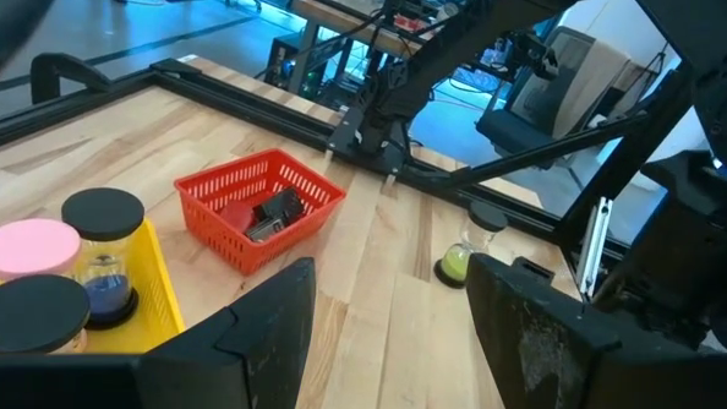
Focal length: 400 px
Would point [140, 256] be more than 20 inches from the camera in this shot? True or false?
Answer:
false
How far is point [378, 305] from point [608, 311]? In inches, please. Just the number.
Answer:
8.4
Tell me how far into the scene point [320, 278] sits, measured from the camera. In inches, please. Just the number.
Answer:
16.5
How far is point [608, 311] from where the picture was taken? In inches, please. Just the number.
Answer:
10.7
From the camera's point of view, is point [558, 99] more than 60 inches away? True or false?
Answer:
true
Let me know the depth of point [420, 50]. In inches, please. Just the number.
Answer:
20.8
